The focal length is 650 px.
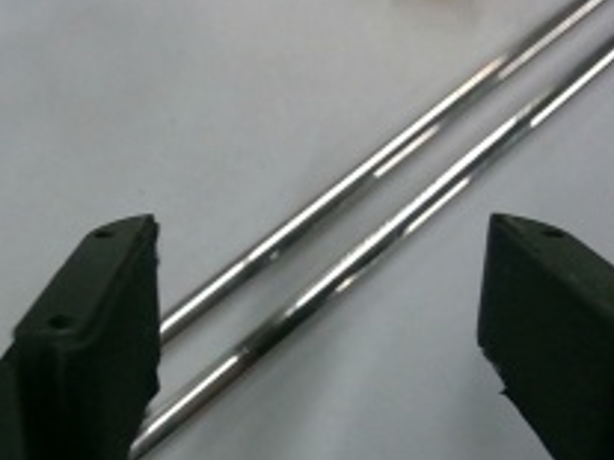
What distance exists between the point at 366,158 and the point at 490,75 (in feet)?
0.112

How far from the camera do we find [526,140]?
14.8cm

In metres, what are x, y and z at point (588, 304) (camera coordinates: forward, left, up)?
(0.078, -0.033, -0.009)

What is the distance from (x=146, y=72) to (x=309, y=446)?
0.096 m

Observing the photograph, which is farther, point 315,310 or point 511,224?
point 315,310

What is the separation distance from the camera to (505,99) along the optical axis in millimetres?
149

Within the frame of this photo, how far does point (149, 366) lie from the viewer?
9.2 centimetres

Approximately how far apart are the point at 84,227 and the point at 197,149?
3.3cm

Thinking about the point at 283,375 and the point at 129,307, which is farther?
the point at 283,375

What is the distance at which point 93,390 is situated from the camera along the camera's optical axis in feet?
0.224

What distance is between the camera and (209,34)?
0.153m

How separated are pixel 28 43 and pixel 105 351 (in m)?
0.112

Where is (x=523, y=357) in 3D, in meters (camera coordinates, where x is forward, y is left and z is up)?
(0.094, -0.031, -0.018)

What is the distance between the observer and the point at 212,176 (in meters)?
0.151

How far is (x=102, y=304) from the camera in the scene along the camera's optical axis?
0.244 feet

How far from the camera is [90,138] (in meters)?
0.153

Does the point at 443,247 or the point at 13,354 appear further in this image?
the point at 443,247

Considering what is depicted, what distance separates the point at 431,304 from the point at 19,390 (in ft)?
0.329

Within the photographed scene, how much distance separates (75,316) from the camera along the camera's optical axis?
0.071 metres

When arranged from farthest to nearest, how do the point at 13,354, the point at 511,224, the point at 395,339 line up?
the point at 395,339 → the point at 511,224 → the point at 13,354

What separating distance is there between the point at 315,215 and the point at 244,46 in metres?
0.044

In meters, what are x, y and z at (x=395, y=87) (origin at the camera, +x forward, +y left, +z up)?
(0.150, -0.020, 0.033)

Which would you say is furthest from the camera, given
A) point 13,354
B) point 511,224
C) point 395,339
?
point 395,339
